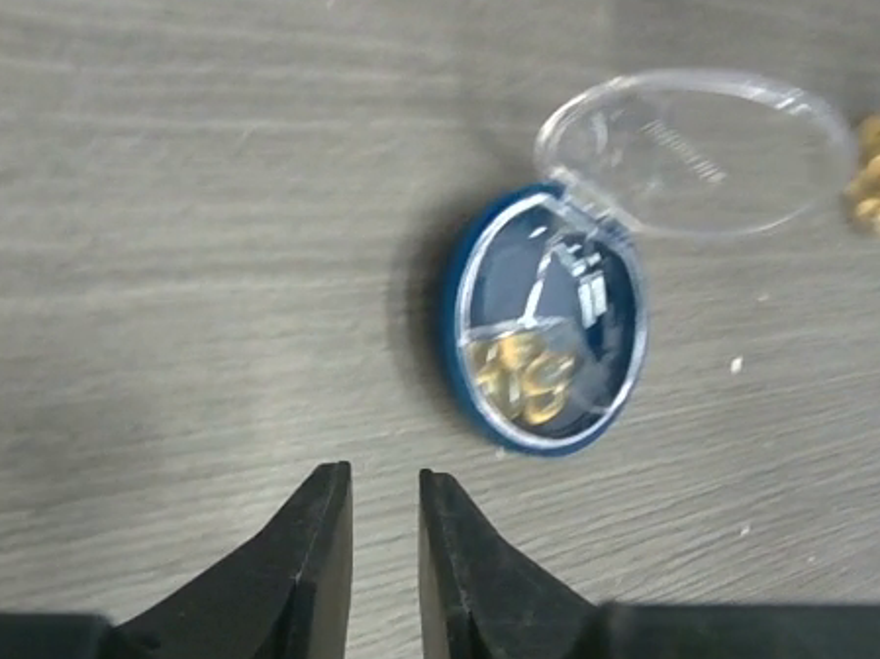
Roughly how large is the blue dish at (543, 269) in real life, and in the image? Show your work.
Actual size ≈ 7.2 cm
Opposite edges: (542, 185), (542, 454)
Apparent size = 454 − 185 = 269 px
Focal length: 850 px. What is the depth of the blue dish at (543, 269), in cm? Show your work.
Depth = focal length × actual size ÷ apparent size = 850 × 7.2 ÷ 269 = 22.8 cm
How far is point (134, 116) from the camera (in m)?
0.18
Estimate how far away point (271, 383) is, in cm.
20.2
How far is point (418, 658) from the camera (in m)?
0.23
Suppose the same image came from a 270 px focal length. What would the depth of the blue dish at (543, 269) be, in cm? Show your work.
Depth = focal length × actual size ÷ apparent size = 270 × 7.2 ÷ 269 = 7.2 cm
